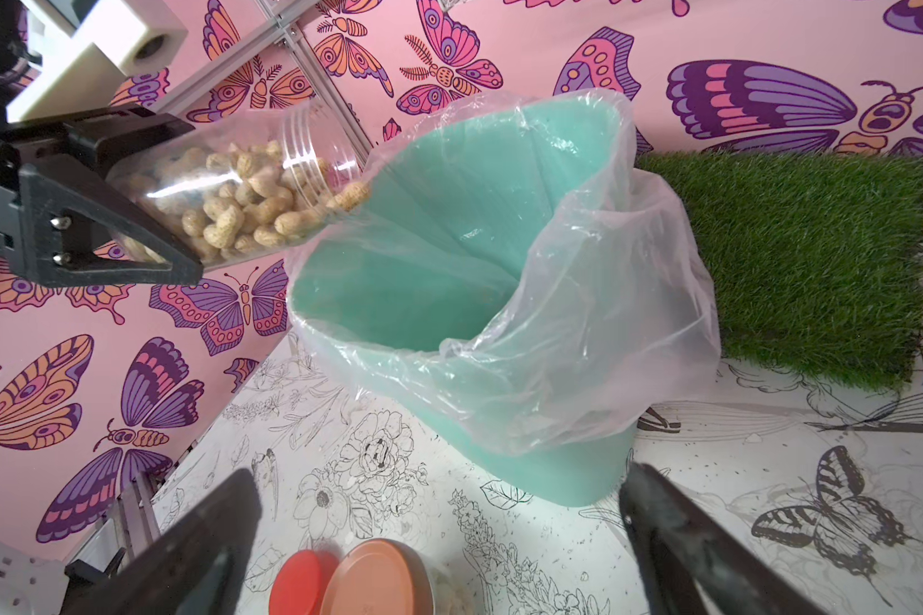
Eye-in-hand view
(1) Is the red lid seen at (299, 586) supposed to come closer to the camera or go farther from the camera to get to the jar seen at (243, 186)? Answer in JSON.
Solution: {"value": "closer"}
(2) The red lid seen at (299, 586) is the destination. Which way should the teal bin seen at (484, 297) be pushed: left or right? Answer in JSON.
Solution: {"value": "left"}
(3) To bring the red lid seen at (299, 586) over to the jar seen at (243, 186), does the robot need to move it down or up in the image? Answer in JSON.
Solution: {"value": "up"}
(4) In the camera's frame, what displacement brings the jar seen at (243, 186) to where the teal bin seen at (484, 297) is? Give left/right, up/down and forward/back. Answer in centimeters. Use signs: + is right and down and forward. Answer in JSON.
Solution: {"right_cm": 14.8, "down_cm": 6.4, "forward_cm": 20.8}
